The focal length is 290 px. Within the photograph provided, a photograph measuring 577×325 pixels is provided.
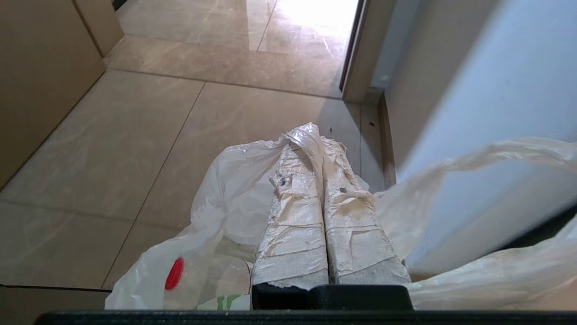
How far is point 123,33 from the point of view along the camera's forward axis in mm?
1307

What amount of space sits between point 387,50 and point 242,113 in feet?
1.760

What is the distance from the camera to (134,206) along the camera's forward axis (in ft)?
2.649

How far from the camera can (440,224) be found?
561mm

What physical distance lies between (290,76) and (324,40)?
0.330m

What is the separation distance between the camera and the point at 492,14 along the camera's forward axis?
0.479m

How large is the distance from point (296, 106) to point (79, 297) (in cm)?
84.1

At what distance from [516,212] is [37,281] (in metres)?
0.984

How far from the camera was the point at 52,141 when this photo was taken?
0.928m

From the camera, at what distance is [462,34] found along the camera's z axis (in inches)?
22.46

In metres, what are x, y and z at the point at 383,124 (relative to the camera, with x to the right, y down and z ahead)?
(0.326, -0.136, 1.011)

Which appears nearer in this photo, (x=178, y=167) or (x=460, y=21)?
(x=460, y=21)

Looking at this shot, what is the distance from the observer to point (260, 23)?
4.747 feet

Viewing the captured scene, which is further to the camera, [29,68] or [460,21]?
[29,68]

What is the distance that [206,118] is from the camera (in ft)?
3.374

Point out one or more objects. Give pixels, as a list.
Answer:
- trash bag (225, 198)
- red round cap (173, 274)

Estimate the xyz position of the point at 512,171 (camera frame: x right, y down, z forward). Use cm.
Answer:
(30.4, 1.1, 39.4)
